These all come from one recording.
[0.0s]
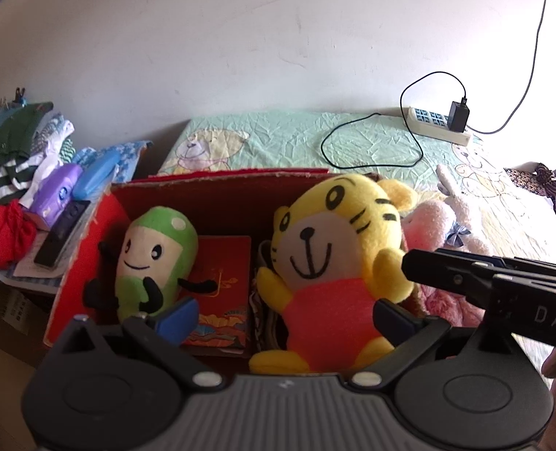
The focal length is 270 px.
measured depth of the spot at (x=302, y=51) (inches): 19.9
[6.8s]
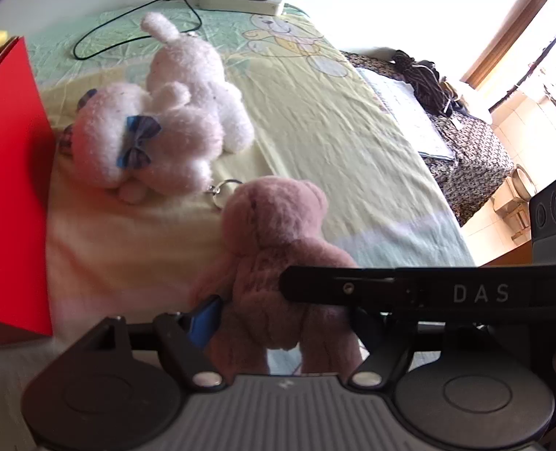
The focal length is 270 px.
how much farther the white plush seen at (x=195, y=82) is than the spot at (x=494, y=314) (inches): 5.2
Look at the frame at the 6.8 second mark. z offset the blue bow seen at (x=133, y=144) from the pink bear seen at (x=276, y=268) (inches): 0.9
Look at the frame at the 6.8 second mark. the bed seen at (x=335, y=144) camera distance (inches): 10.9
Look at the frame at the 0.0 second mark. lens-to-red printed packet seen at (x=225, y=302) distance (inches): 10.0
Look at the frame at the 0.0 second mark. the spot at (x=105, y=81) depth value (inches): 20.8
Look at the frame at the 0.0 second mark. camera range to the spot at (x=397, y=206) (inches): 7.5
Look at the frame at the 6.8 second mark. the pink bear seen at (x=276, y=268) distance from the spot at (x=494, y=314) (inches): 4.1
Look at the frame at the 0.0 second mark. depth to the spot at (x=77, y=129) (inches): 24.3
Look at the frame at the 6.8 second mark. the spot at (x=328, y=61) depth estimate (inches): 14.6
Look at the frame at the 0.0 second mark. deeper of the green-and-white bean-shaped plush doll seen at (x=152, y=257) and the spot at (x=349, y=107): spot at (x=349, y=107)
